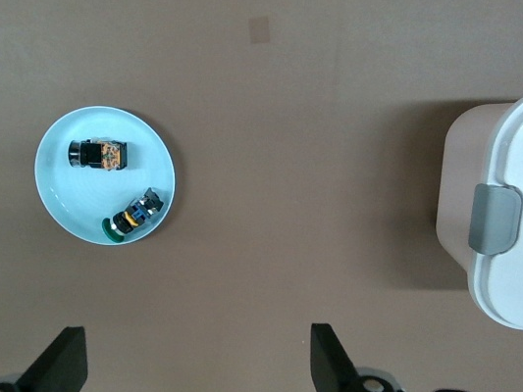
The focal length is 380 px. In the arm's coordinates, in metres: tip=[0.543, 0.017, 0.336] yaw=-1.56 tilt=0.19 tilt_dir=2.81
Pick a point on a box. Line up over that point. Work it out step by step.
Box: at (506, 223)
Going straight down, the gripper lands at: (233, 167)
Offset right in the image ~ 0.253 m
Offset up in the image ~ -0.022 m
Image right, in the arm's axes = (cos(yaw), sin(yaw)) = (cos(-1.56), sin(-1.56)) = (0.011, -1.000)
Image up, in the arm's axes = (-sin(yaw), cos(yaw)) = (1.000, 0.011)
Move = offset right * image right + offset up * image up = 0.253 * (0.011, -1.000) + (-0.022) * (1.000, 0.011) = (-0.019, -0.253) m
Target = tip + move = (0.543, 0.017) + (-0.019, -0.253) = (0.524, -0.236) m
Length of the move = sqrt((-0.019)**2 + (-0.253)**2) = 0.254 m
Lined up before moving (within 0.02 m)? 0.254 >= 0.02, so no
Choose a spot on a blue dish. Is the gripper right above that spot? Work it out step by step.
Blue dish: at (65, 205)
Going straight down, the gripper lands at: (233, 167)
Offset right in the image ~ -0.231 m
Offset up in the image ~ -0.050 m
Image right, in the arm's axes = (cos(yaw), sin(yaw)) = (cos(-1.56), sin(-1.56)) = (0.011, -1.000)
Image up, in the arm's axes = (-sin(yaw), cos(yaw)) = (1.000, 0.011)
Move = offset right * image right + offset up * image up = -0.231 * (0.011, -1.000) + (-0.050) * (1.000, 0.011) = (-0.053, 0.230) m
Target = tip + move = (0.543, 0.017) + (-0.053, 0.230) = (0.490, 0.247) m
Length of the move = sqrt((-0.053)**2 + 0.230**2) = 0.236 m
Lined up (within 0.02 m)? 0.236 >= 0.02, so no
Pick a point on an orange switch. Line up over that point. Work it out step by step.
Orange switch: at (99, 154)
Going straight down, the gripper lands at: (233, 167)
Offset right in the image ~ -0.165 m
Offset up in the image ~ 0.025 m
Image right, in the arm's axes = (cos(yaw), sin(yaw)) = (cos(-1.56), sin(-1.56)) = (0.011, -1.000)
Image up, in the arm's axes = (-sin(yaw), cos(yaw)) = (1.000, 0.011)
Move = offset right * image right + offset up * image up = -0.165 * (0.011, -1.000) + 0.025 * (1.000, 0.011) = (0.023, 0.165) m
Target = tip + move = (0.543, 0.017) + (0.023, 0.165) = (0.566, 0.182) m
Length of the move = sqrt(0.023**2 + 0.165**2) = 0.167 m
Lined up before moving (within 0.02 m)? 0.167 >= 0.02, so no
